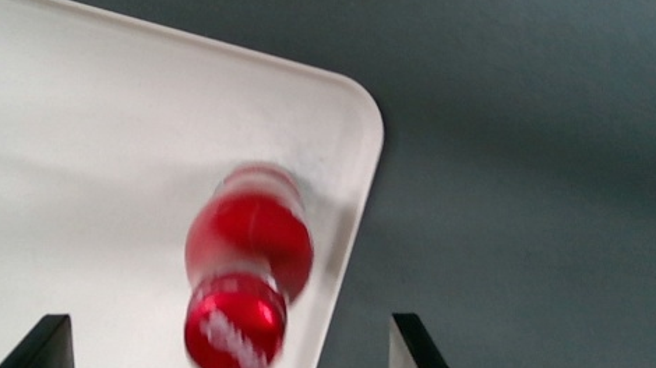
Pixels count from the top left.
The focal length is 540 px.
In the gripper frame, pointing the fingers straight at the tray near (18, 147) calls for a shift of 14 cm left and 3 cm up.
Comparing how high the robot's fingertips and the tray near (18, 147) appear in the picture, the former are lower.
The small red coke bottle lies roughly 2 cm from the fingertips.
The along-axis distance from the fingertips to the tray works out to 17 cm.
